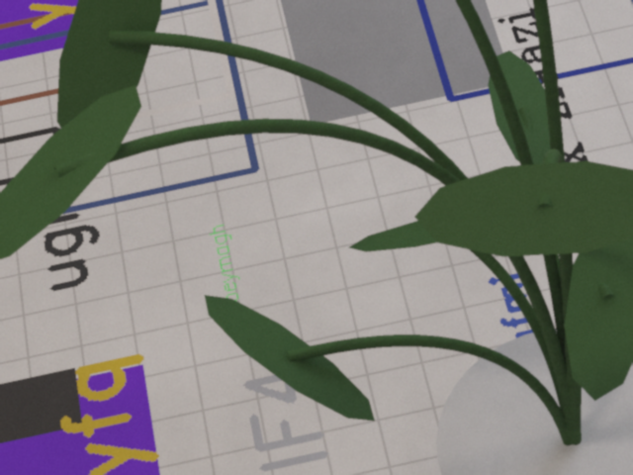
The point at x=550, y=339 — depth? Answer in centimetres. -> 67.2 cm.
How far back from the point at x=105, y=159 is the point at x=22, y=271 along the optical axis? Answer in centimetres. -> 40.1 cm.
Estimate the depth separation of the point at x=614, y=451 relative to the point at x=360, y=134. Answer in centimetres. -> 16.2 cm.
If I'm looking through this camera, how far away is the point at x=557, y=325? Answer in centimetres. -> 67.3 cm.
Where along the depth axis is the point at x=515, y=333, counting from the camera? Answer in centimetres. -> 86.9 cm.
In the actual world, the point at x=515, y=333 is how far from the point at x=614, y=451? Answer in centimetres. -> 15.3 cm.
